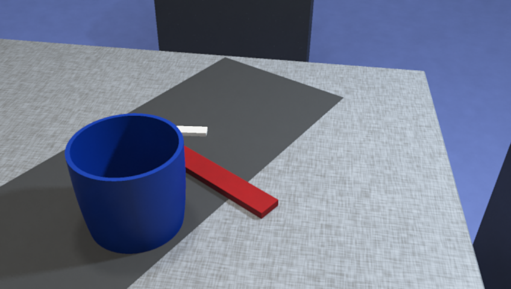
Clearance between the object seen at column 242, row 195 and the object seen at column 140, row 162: 3.7 centimeters
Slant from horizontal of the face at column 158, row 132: 89°
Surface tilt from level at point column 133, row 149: 87°
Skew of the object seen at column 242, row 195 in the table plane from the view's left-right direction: 41°
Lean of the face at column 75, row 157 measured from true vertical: 1°
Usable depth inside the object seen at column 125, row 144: 8.8 centimeters
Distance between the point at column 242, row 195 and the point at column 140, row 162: 11.5 centimeters
